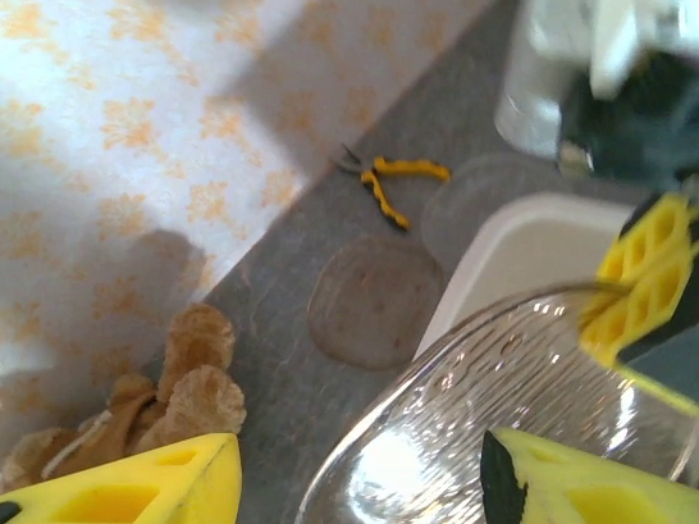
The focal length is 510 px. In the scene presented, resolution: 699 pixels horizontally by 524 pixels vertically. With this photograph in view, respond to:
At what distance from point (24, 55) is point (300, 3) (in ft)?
0.847

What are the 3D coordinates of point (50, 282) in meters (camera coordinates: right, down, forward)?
(-0.289, 0.020, 0.484)

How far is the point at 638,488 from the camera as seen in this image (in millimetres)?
67

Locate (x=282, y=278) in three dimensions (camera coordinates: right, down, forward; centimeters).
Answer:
(-7.9, 2.0, 59.4)

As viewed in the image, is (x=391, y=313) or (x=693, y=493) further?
(x=391, y=313)

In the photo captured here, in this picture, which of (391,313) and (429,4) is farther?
(429,4)

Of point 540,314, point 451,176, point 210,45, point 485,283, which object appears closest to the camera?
point 540,314

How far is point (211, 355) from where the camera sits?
0.484 m

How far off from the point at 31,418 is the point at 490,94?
0.646 m

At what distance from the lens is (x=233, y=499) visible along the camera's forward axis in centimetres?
9.2

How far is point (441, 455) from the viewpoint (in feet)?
0.586

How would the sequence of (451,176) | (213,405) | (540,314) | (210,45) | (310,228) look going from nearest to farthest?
(540,314)
(213,405)
(210,45)
(451,176)
(310,228)

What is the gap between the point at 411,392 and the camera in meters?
0.164

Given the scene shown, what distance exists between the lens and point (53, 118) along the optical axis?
41.6cm

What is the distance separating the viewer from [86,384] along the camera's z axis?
571mm

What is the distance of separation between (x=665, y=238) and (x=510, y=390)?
6.8 centimetres

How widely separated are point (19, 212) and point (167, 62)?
18.4 centimetres

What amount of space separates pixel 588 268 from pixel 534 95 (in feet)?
0.975

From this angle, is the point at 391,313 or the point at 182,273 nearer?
the point at 391,313

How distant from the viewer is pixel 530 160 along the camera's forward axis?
0.549 meters

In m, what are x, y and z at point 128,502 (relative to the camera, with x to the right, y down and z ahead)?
(-0.032, 0.035, 0.072)

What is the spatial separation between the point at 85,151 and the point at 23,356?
223mm

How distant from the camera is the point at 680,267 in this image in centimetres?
12.7
